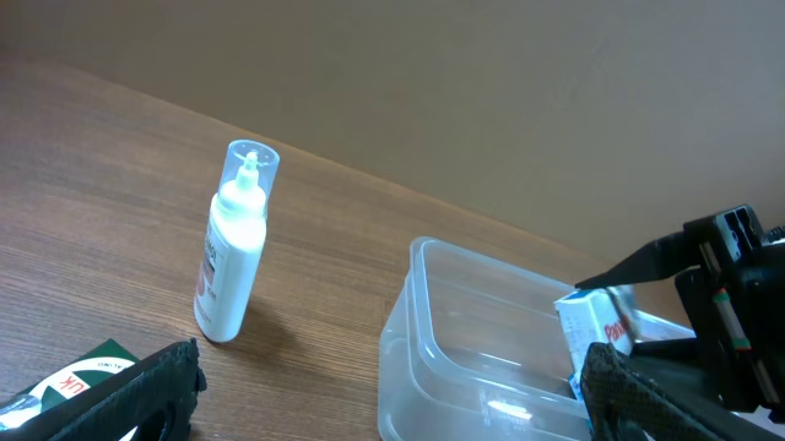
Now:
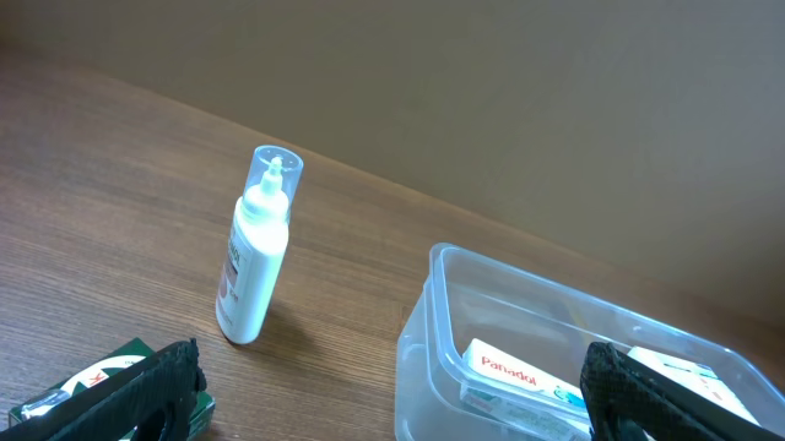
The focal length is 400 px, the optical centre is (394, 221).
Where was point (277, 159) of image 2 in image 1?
[253, 154]
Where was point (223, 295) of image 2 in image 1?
[201, 294]
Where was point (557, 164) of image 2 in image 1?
[537, 157]
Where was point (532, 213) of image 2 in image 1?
[514, 206]
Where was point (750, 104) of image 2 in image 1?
[720, 97]
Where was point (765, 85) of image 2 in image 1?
[735, 78]
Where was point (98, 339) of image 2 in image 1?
[70, 342]
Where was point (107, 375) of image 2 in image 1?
[81, 378]
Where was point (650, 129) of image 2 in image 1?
[627, 121]
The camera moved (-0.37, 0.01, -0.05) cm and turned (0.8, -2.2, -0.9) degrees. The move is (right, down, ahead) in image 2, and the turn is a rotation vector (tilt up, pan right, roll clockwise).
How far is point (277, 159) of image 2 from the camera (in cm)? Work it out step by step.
Match in image 1: (253, 154)
Lens distortion: small
Without the rotation = (253, 154) rotated by (-0.8, 2.2, 0.9) degrees = (271, 158)
Shift in x = 271 - 277 = -6 px, too small to triangulate
Depth by eye ≈ 23.8 cm
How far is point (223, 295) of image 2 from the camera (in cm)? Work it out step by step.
Match in image 1: (201, 294)
Lens distortion: small
Without the rotation = (201, 294) rotated by (-0.8, 2.2, 0.9) degrees = (218, 296)
Shift in x = 218 - 223 = -5 px, too small to triangulate
Depth by eye ≈ 26.9 cm
